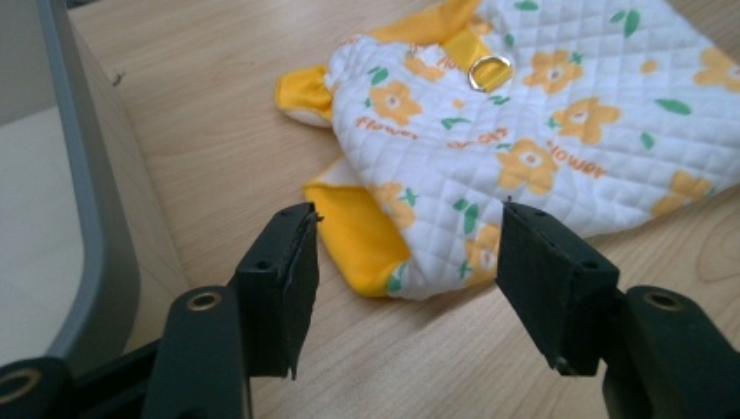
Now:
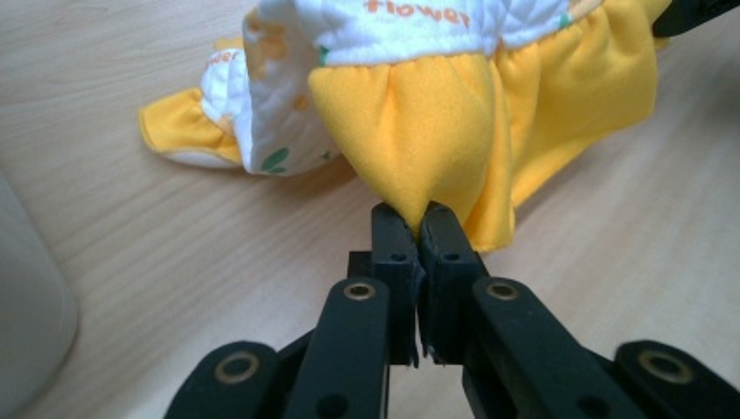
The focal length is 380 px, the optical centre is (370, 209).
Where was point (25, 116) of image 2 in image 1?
[184, 165]
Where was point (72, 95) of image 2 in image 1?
[221, 145]
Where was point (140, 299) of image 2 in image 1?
hidden
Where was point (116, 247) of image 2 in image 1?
hidden
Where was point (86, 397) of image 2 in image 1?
out of view
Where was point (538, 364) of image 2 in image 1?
on the gripper
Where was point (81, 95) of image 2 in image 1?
[228, 145]
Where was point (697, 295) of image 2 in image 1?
out of view
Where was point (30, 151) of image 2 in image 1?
[186, 199]
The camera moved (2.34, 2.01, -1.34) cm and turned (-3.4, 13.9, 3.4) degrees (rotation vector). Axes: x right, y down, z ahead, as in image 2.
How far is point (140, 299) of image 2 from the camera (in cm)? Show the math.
Same point in image 1: hidden, so can't triangulate
Depth ≈ 15.9 cm
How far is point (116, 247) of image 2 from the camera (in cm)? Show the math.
Same point in image 1: hidden, so can't triangulate
Depth ≈ 16.9 cm
